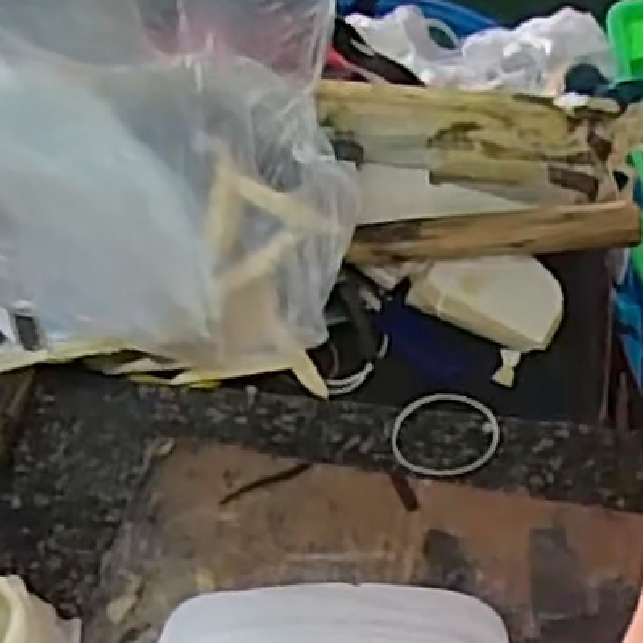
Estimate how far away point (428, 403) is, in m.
0.63
